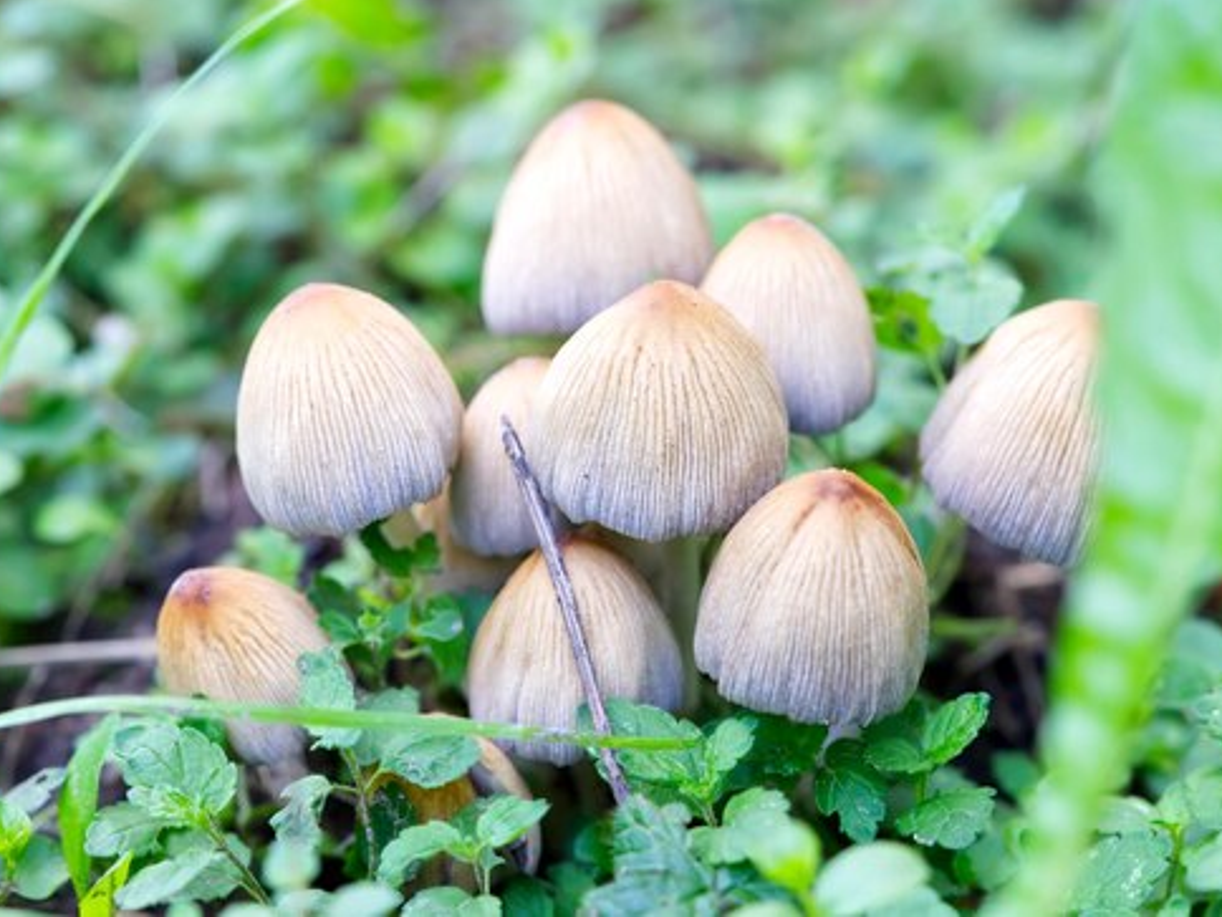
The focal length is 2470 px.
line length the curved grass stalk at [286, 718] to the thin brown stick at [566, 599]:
4 centimeters.
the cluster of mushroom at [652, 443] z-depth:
27 centimeters.
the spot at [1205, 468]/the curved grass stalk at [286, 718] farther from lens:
The curved grass stalk at [286, 718].
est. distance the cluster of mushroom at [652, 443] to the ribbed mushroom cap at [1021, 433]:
4 centimeters.
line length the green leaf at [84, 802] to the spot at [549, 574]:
6 centimeters.
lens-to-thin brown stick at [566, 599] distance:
27 centimeters.
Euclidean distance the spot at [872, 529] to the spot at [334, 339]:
6 centimeters.
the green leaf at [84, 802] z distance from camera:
26 centimeters.
